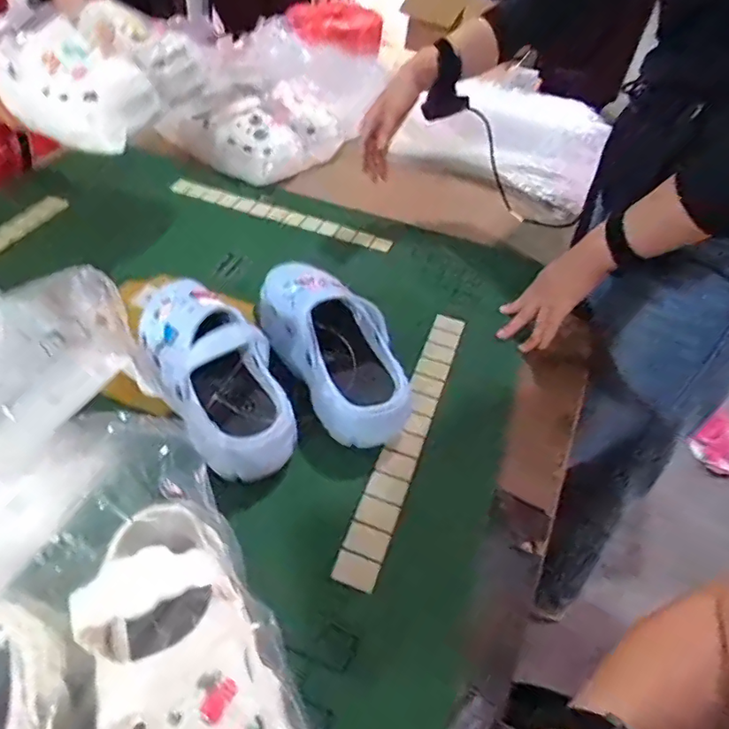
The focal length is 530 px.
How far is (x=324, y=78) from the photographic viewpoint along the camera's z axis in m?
1.385

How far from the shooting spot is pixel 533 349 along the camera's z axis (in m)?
0.719

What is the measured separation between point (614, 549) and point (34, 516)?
115.9cm

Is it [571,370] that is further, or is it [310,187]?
[310,187]

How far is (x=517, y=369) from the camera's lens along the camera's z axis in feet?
2.353

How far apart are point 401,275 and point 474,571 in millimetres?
454

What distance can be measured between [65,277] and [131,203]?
253mm

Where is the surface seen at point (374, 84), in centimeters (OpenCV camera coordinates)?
(2.6, -74.7, 140.5)

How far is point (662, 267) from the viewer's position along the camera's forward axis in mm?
665

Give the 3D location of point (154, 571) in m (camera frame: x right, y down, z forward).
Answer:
(-0.137, 0.134, 0.342)

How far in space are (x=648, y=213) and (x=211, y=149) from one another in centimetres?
76.0

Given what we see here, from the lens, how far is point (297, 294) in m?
0.602

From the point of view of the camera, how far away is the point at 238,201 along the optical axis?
88.7cm

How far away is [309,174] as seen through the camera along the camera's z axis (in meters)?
1.016

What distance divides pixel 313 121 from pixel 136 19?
37.7 centimetres

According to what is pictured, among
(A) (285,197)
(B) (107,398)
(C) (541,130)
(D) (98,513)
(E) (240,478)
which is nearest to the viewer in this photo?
(D) (98,513)

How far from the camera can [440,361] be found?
2.239 feet

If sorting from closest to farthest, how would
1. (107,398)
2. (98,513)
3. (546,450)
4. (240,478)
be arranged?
1. (98,513)
2. (240,478)
3. (107,398)
4. (546,450)

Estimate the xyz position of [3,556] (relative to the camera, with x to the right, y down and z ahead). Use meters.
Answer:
(-0.321, 0.171, 0.462)

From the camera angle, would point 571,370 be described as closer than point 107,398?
No

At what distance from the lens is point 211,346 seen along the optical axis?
0.517m

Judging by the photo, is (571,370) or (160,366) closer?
(160,366)

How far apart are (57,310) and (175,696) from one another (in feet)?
1.730
